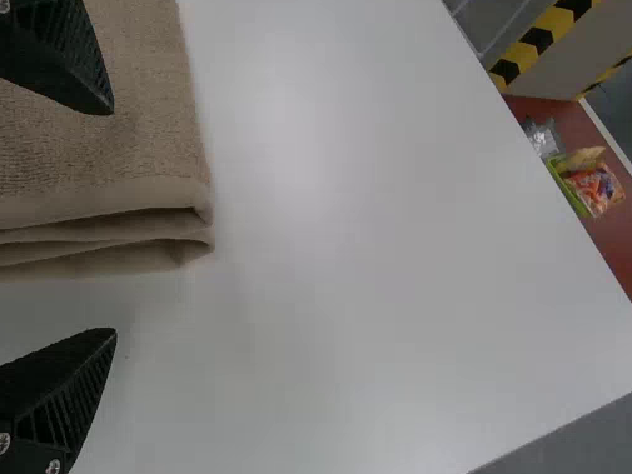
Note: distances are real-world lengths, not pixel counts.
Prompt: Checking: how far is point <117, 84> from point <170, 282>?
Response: About 106 mm

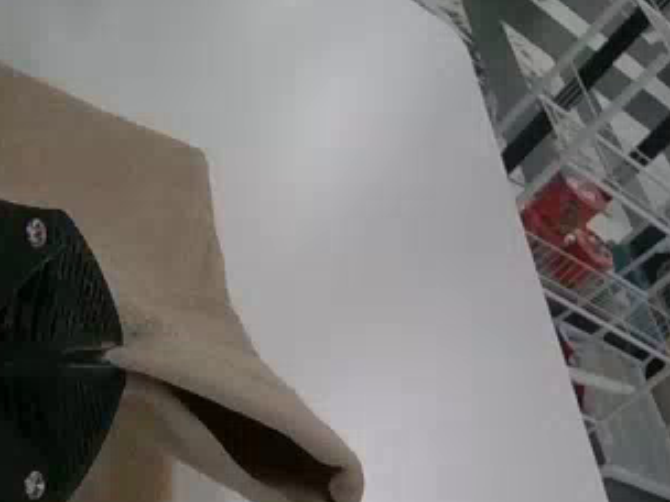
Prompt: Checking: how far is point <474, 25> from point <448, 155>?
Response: About 3804 mm

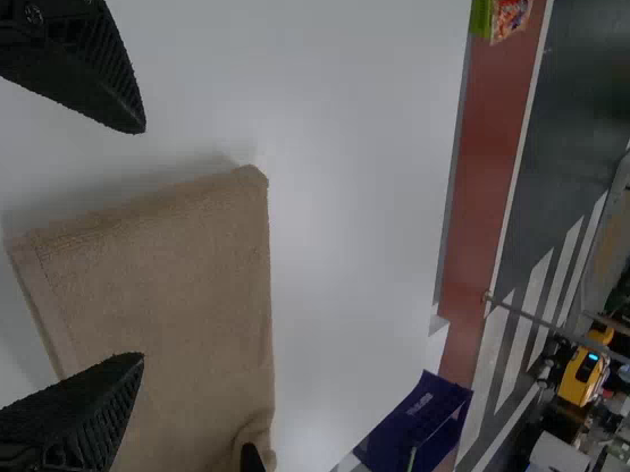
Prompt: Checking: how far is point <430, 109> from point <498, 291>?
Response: About 3632 mm

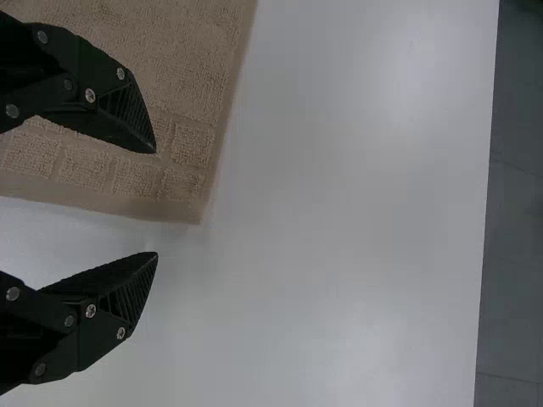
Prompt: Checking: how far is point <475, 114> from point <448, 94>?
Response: About 31 mm

